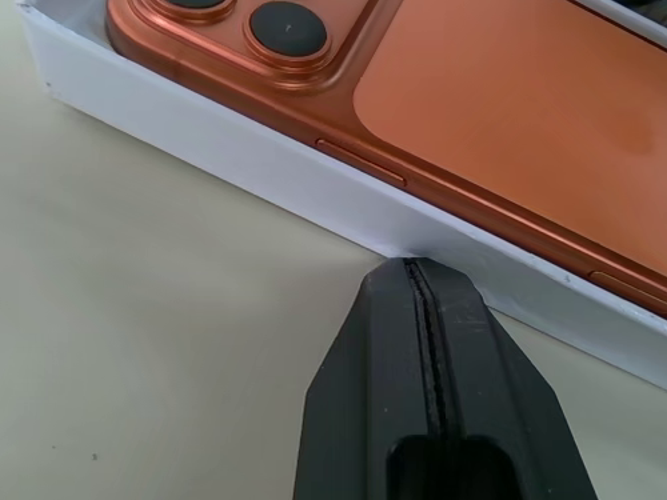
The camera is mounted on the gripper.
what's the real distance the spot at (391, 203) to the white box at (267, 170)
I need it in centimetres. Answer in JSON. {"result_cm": 2.2}
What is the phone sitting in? The phone is sitting in a white box.
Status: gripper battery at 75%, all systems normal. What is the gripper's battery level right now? 75%
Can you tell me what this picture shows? A dark gripper is up against the side of an open white box that holds a copper-orange phone lying with its camera side up.
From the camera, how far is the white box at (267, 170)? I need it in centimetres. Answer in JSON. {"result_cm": 8.9}
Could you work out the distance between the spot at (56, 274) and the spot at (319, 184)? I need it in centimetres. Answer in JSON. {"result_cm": 4.6}
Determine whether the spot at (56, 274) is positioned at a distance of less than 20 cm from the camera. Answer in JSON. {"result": true}
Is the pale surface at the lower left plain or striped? Plain
